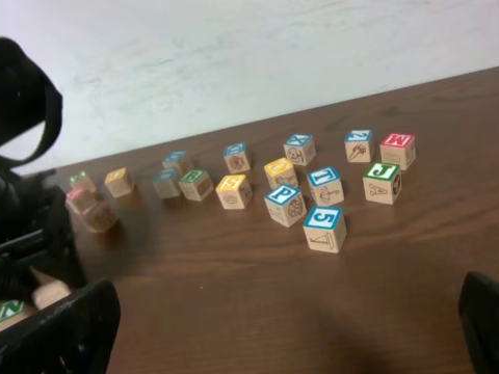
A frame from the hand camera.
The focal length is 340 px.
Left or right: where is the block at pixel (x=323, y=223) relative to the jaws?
right

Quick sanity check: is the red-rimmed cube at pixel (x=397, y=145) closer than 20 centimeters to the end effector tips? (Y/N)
N

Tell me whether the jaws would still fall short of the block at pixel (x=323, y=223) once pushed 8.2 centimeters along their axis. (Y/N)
Y

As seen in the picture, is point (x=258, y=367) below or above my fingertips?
below

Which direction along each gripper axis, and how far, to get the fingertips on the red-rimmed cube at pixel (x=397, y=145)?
12.6 centimeters to the right, 4.5 centimeters down, 29.0 centimeters forward

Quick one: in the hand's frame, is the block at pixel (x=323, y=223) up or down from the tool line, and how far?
8.6 centimeters down

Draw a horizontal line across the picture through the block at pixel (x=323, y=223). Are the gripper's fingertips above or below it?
below

